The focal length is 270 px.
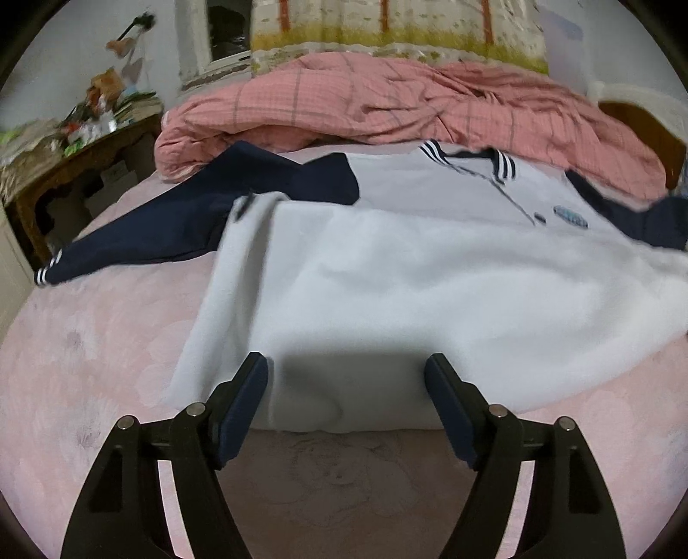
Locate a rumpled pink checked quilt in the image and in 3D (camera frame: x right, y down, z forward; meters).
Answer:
(409, 108), at (0.150, -0.404, 0.484)

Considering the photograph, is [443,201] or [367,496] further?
[443,201]

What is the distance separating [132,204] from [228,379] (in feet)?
1.71

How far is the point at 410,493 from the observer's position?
0.08 m

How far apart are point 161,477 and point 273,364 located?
0.297 ft

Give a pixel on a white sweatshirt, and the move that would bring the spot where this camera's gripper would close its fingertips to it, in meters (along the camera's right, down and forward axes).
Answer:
(430, 284), offset (0.046, -0.036, 0.000)

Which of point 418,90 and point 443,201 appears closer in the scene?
point 443,201

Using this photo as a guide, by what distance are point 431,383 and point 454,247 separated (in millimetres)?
90

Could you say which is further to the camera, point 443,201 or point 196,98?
point 196,98

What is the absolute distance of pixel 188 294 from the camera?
182 mm

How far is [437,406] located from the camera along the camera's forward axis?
8.9 centimetres

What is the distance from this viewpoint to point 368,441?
105mm

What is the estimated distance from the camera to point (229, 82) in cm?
87.5

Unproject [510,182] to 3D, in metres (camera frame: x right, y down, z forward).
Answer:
(0.262, -0.164, 0.328)

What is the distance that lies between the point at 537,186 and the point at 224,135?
23.64 inches

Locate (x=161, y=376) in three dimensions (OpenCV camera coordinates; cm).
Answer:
(-11.1, 5.5, 12.8)

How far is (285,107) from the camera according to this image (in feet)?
1.32

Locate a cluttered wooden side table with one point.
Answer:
[78, 159]

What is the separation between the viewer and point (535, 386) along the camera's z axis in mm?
101

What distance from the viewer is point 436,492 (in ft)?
0.27
